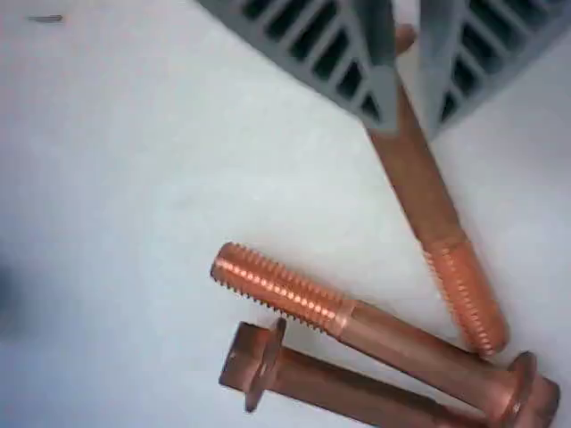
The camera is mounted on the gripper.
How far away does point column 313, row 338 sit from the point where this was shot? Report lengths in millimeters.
160mm

